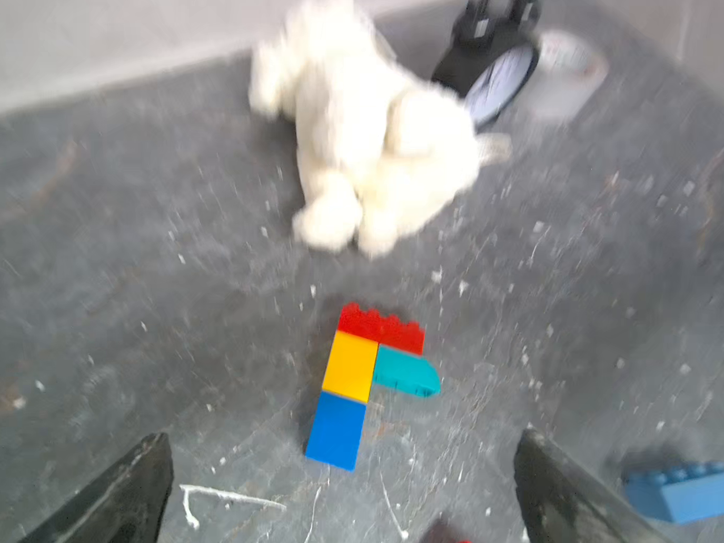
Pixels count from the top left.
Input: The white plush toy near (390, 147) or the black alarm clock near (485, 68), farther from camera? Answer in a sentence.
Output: Measured from the camera, the farther of the white plush toy near (390, 147) and the black alarm clock near (485, 68) is the black alarm clock.
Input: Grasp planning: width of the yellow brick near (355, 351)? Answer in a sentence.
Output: The estimated width of the yellow brick near (355, 351) is 32 millimetres.
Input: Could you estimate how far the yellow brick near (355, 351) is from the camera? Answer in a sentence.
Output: The yellow brick near (355, 351) appears at a camera distance of 250 millimetres.
